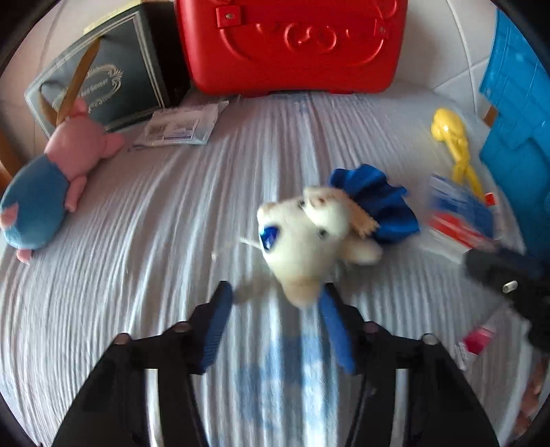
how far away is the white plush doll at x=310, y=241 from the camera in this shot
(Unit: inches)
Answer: 3.9
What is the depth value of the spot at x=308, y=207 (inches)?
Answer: 3.9
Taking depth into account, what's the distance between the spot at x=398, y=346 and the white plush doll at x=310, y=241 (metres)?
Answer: 0.062
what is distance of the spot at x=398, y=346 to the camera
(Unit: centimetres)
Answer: 6.5
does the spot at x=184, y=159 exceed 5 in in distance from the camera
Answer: Yes
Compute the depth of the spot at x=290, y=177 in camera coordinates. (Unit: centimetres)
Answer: 16.6
